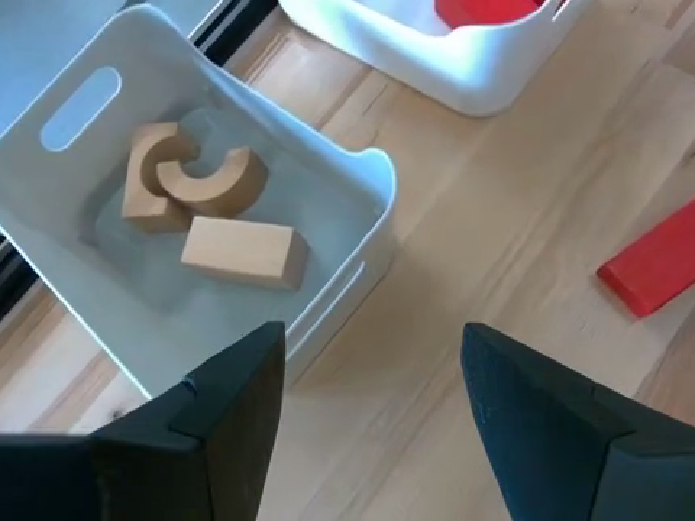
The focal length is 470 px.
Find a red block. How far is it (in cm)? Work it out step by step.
Pixel: (675, 253)
Edge pixels: (654, 227), (694, 282)
Span in the image = √((694 − 654)² + (282 − 227)²) = 68 px
True span ≈ 3.1 cm
Depth = focal length × true span ÷ span in the image = 470 × 3.1 ÷ 68 = 21.4 cm
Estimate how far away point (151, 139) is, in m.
0.287
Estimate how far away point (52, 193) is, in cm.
28.3
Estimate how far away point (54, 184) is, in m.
0.281
